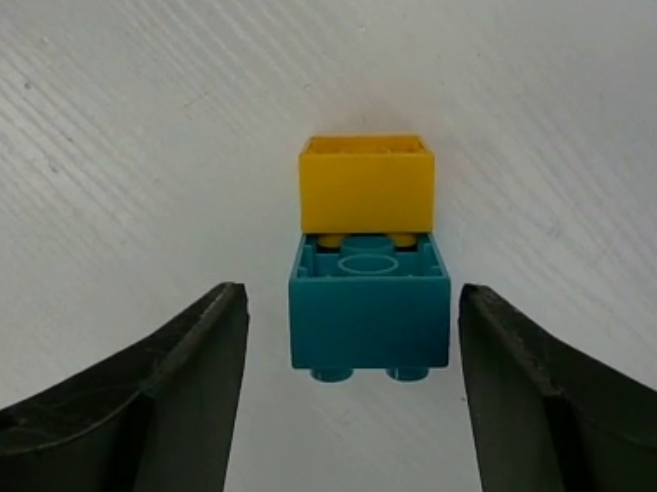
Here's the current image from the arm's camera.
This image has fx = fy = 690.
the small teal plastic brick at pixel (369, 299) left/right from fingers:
0.4 centimetres right
